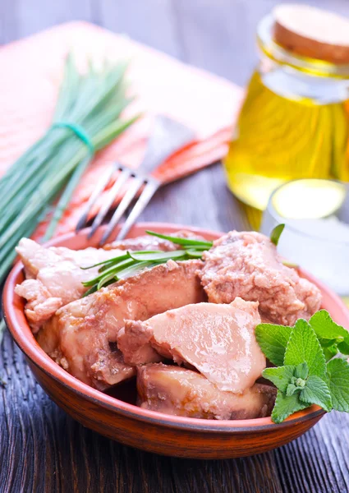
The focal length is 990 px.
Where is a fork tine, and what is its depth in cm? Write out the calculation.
Pixel: (110, 199)
Edges: (88, 237), (127, 168)
Size in pixels = √((127 − 88)² + (237 − 168)²) = 79 px
Physical size ≈ 3.8 cm
Depth = focal length × physical size ÷ size in pixels = 990 × 3.8 ÷ 79 = 47.6 cm
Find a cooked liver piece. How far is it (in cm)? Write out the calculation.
Pixel: (109, 315)
Edges: (55, 360), (201, 263)
Size in pixels = √((201 − 55)² + (360 − 263)²) = 175 px
Physical size ≈ 6.4 cm
Depth = focal length × physical size ÷ size in pixels = 990 × 6.4 ÷ 175 = 36.2 cm
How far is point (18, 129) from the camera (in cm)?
54.6
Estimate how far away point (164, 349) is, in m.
0.355
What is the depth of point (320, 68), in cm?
48.5
